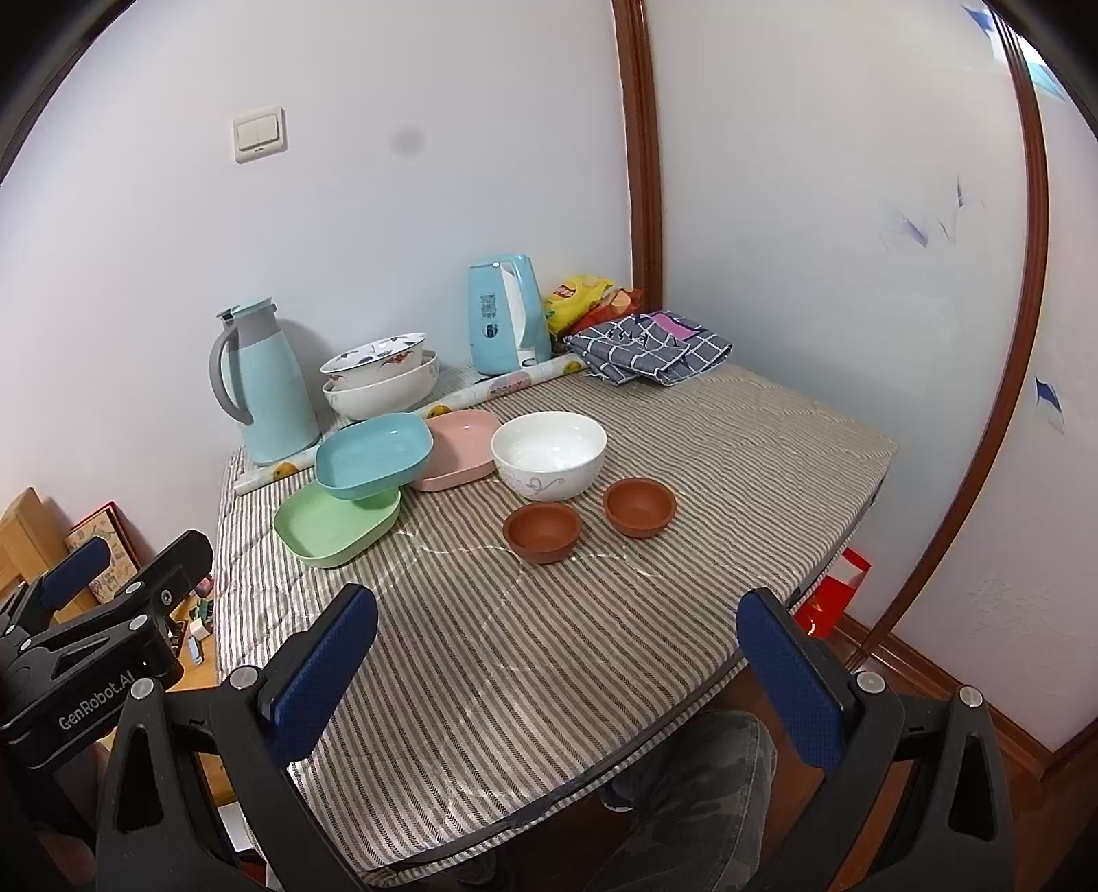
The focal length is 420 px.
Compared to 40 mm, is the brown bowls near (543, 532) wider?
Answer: Yes
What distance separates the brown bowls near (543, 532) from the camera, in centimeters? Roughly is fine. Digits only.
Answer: 40
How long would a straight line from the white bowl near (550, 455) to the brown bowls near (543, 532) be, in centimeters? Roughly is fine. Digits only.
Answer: 12
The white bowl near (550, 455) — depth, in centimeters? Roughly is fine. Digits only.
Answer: 49
